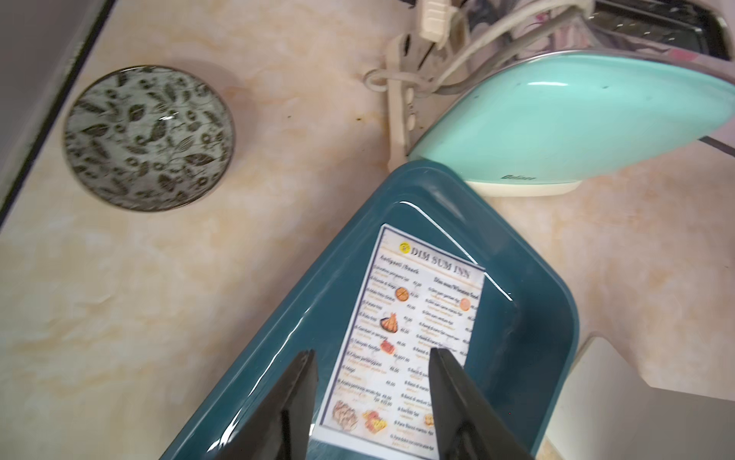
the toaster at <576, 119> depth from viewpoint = 19.1 centimeters
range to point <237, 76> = 28.7 centimeters
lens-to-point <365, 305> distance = 27.5 centimeters
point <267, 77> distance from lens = 29.5 centimeters
